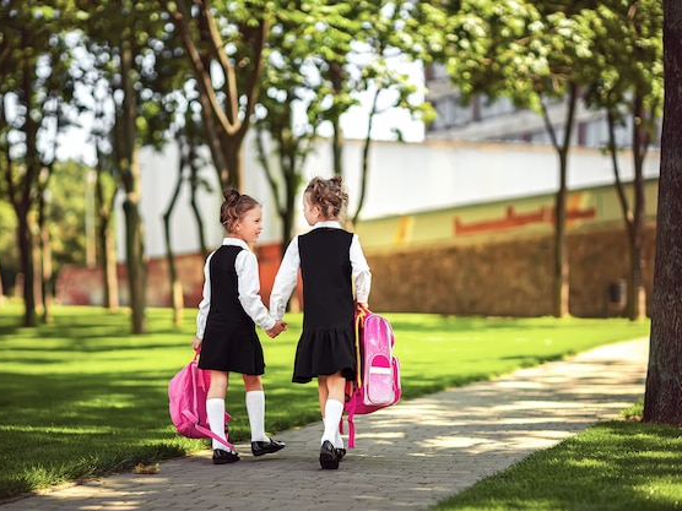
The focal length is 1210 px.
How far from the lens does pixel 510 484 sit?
661cm

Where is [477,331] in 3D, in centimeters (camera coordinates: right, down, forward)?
(305, 170, 2706)

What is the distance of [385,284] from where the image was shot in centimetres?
4383

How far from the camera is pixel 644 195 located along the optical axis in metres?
30.4

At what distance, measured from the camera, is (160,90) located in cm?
2913

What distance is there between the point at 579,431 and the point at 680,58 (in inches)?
116

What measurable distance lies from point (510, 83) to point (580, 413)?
9.74 m

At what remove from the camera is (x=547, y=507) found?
5920 mm

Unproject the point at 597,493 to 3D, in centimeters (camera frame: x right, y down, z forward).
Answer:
(134, 124, 632)

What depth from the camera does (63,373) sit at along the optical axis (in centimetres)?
1732

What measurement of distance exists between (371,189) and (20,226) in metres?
22.1

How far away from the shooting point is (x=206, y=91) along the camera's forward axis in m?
19.7

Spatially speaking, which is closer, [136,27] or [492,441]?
[492,441]

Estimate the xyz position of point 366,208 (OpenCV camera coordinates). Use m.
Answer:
(1.09, -2.02, 52.57)

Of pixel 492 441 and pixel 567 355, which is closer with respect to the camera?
pixel 492 441

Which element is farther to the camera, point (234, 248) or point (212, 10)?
point (212, 10)

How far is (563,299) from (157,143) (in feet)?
36.9

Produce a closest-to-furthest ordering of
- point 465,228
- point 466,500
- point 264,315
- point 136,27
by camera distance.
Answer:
point 466,500, point 264,315, point 136,27, point 465,228

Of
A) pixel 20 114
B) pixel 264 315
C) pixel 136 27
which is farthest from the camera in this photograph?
pixel 20 114

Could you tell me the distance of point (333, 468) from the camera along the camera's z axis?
7445 mm

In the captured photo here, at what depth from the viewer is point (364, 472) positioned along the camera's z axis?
7373 millimetres

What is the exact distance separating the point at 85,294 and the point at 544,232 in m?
39.9

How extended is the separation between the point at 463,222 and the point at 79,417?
97.8 feet
